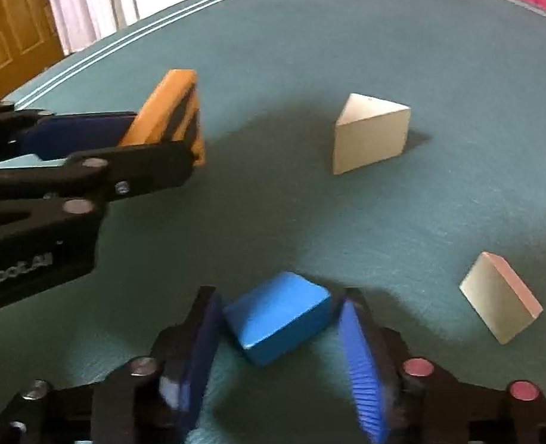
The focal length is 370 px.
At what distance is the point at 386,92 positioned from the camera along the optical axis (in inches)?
8.33

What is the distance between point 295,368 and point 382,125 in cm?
10.8

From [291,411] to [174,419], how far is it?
2.11 inches

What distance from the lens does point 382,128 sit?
0.515 feet

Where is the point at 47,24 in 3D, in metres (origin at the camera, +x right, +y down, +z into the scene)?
(-1.414, -1.204, 1.730)

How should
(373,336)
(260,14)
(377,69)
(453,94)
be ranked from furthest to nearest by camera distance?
(260,14) > (377,69) > (453,94) > (373,336)

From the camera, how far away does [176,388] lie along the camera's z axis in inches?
2.85

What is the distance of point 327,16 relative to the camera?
292 mm

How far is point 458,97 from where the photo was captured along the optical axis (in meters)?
0.206

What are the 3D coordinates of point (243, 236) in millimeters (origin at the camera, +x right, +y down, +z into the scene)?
(-12, 6, 153)

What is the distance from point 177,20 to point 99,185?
0.283 metres

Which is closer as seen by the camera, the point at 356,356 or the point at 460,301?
the point at 356,356

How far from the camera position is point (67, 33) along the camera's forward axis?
1775 millimetres

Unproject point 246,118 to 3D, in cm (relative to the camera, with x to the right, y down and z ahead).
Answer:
(-1.5, -5.8, 20.2)

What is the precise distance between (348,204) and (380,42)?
0.172m

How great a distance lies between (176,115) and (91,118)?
3.9 centimetres

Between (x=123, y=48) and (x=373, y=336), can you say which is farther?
(x=123, y=48)

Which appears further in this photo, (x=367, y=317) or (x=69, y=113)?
(x=69, y=113)

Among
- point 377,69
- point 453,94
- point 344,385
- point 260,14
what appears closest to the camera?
point 344,385

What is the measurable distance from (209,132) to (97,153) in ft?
0.312

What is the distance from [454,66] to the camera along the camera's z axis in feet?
0.758

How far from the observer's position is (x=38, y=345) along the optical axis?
0.125 meters

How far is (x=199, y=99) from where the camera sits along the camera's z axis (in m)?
0.218
